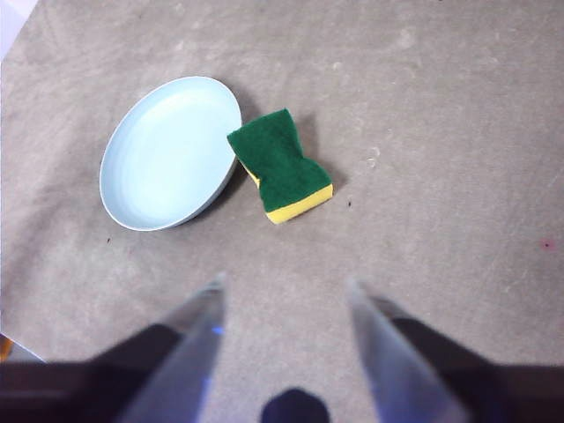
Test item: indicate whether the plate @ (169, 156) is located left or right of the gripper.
Left.
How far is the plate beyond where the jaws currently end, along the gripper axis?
37.0cm.
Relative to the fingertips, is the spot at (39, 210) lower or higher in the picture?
Higher.
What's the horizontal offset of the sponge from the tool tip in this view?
Right 0.3cm.
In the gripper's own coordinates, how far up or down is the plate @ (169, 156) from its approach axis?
Down 4.2cm.
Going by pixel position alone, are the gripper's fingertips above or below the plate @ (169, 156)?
Below.
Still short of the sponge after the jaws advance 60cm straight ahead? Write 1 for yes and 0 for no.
0
